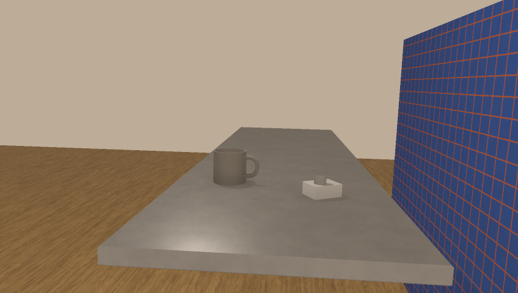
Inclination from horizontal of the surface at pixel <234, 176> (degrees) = 90°
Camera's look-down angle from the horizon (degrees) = 9°
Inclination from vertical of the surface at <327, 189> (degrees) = 1°
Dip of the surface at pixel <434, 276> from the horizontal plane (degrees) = 90°
